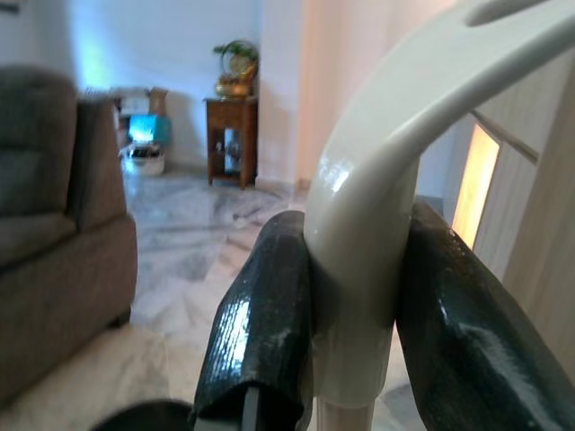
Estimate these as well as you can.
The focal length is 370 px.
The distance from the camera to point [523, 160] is 90.2 centimetres.
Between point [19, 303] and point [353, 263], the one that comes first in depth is point [353, 263].
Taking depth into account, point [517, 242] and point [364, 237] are 95.0 centimetres apart.
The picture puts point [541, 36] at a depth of 7.0 centimetres.
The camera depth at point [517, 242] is 85.4 centimetres.
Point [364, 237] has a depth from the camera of 6.5 centimetres.
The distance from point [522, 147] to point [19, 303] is 132.5 centimetres.
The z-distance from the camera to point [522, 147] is 91.8 centimetres.
